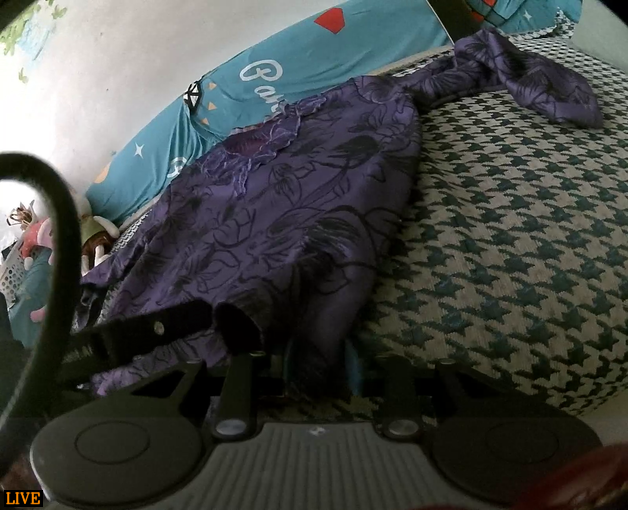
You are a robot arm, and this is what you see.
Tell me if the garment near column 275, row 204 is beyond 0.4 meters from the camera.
no
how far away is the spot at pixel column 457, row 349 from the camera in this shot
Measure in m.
I'd say 0.145 meters.
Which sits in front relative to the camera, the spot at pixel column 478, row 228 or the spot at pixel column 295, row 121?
I'd say the spot at pixel column 478, row 228.
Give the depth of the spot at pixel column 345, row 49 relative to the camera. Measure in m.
About 0.447 meters from the camera.
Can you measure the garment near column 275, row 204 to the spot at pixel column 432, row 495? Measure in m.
Straight line: 0.325 meters.
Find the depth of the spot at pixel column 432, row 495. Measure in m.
Depth: 0.036 meters.
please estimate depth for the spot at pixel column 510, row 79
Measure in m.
About 0.205 meters.
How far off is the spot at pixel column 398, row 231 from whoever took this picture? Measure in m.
Its depth is about 0.212 meters.
